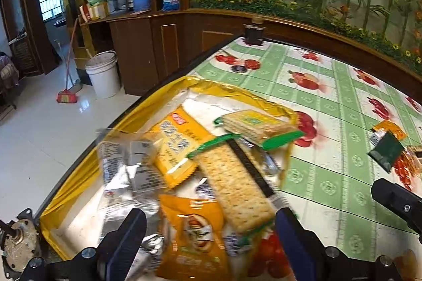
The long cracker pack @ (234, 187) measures 44 mm across.
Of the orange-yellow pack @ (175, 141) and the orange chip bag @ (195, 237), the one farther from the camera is the orange-yellow pack.
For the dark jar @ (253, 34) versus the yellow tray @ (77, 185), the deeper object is the dark jar.
